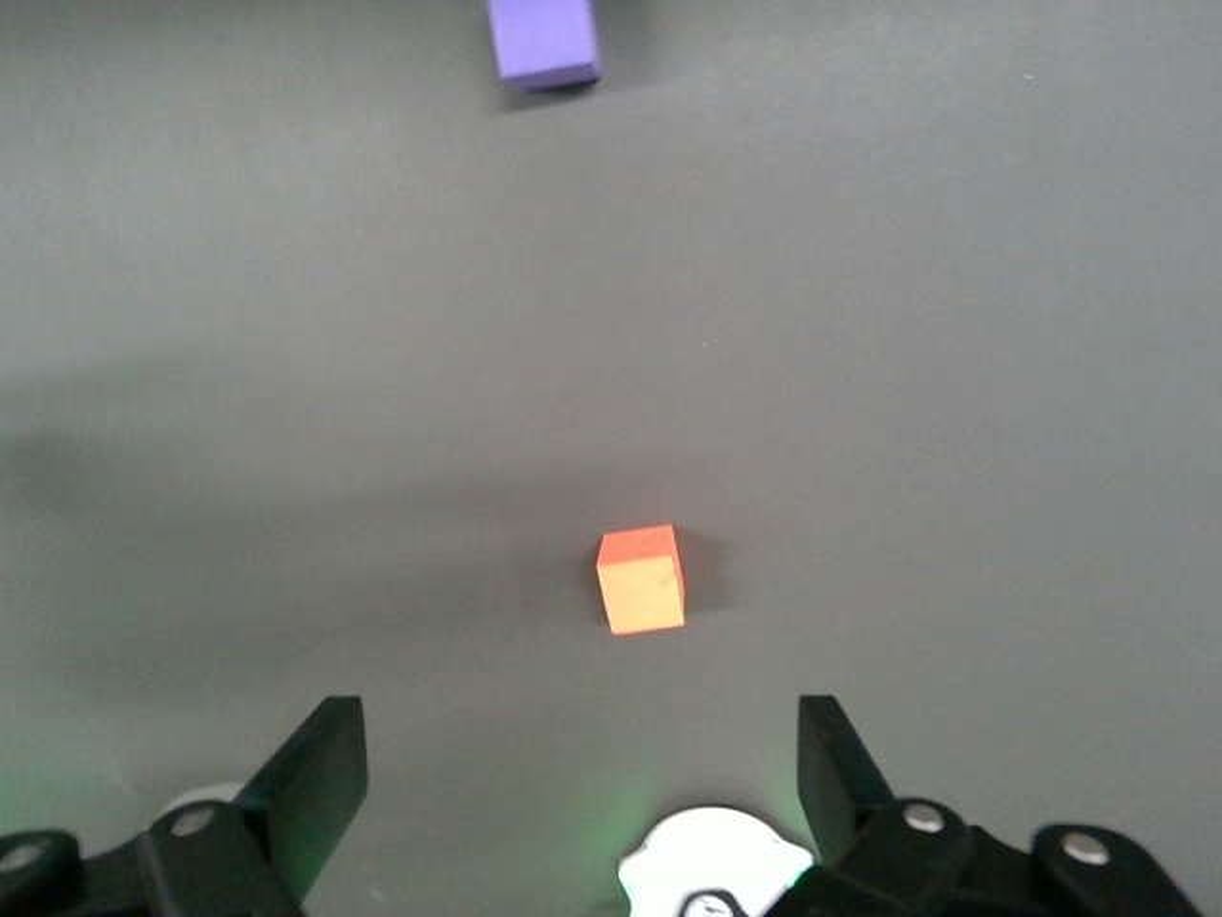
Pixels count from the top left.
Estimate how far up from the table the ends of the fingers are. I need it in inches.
17.8 inches.
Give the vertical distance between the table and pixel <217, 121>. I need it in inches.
0.0 inches.
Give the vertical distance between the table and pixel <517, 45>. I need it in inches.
2.3 inches.
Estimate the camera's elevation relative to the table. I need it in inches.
23.1 inches.
